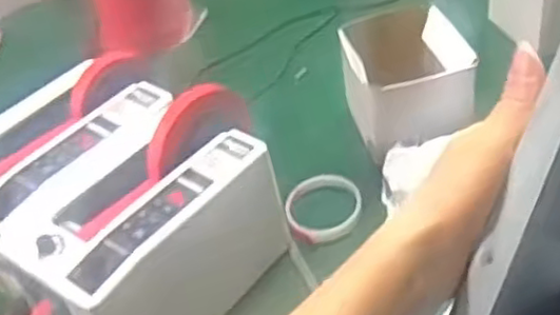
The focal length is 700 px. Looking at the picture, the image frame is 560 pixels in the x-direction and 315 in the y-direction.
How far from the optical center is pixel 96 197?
2.261 feet

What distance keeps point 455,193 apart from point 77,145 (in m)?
0.507

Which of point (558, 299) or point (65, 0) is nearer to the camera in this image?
point (558, 299)

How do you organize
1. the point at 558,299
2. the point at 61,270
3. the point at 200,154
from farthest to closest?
the point at 200,154, the point at 61,270, the point at 558,299

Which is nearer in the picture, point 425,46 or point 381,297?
point 381,297

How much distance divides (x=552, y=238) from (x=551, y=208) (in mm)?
26

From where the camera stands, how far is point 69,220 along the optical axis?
0.671m

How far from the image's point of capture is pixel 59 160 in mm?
706

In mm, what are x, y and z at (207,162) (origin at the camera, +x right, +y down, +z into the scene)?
(-64, 4, 671)

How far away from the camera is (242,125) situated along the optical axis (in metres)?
0.712

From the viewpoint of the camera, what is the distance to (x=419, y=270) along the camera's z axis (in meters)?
0.285

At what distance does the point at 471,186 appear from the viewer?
0.937 feet

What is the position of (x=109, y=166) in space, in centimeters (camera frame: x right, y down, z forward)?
(-15.6, 0.8, 70.0)

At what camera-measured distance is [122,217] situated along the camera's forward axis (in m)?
0.643

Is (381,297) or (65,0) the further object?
(65,0)

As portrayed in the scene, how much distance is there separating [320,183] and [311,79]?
0.186m

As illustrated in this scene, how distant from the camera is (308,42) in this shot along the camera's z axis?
101.5 centimetres

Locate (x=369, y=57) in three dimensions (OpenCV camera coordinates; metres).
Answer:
(0.109, -0.122, 0.846)

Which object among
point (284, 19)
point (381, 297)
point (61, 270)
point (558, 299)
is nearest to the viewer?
point (381, 297)

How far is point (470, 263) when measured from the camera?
0.294 metres

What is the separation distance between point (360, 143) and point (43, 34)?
1.743 ft

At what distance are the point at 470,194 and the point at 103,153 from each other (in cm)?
48.9

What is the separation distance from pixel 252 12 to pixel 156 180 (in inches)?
17.67
